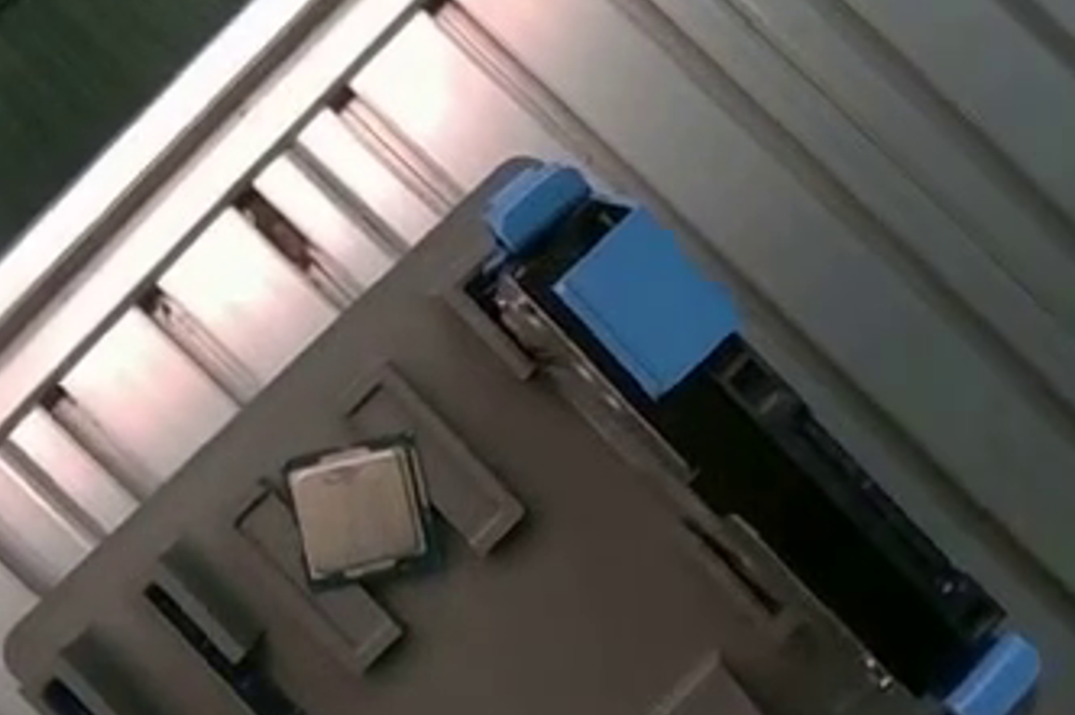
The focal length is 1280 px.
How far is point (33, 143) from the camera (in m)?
1.21
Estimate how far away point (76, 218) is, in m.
0.37
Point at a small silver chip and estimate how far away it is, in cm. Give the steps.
Position in the image: (357, 493)
Endpoints: (347, 447), (376, 573)
Apparent span = √((376 − 347)² + (573 − 447)²) = 129 px
Physical span ≈ 3.6 cm
Distance from the camera = focal length × physical span ÷ apparent span = 1280 × 3.6 ÷ 129 = 35.7 cm
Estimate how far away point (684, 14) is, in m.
0.38
